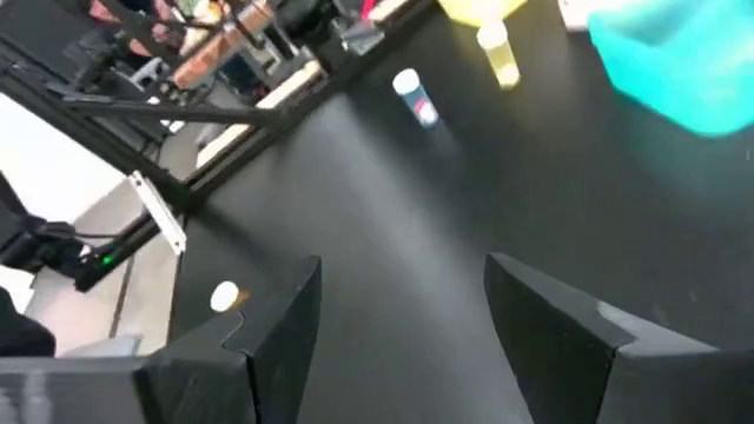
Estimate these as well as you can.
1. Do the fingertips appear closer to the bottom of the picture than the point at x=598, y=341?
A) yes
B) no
B)
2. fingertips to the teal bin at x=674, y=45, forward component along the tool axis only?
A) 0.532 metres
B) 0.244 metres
B)
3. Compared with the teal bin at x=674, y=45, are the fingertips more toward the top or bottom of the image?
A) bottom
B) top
A)
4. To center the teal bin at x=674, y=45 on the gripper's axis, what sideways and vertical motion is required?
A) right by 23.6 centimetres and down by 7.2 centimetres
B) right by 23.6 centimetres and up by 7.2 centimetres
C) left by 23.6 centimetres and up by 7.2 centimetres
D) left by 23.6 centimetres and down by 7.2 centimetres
B)
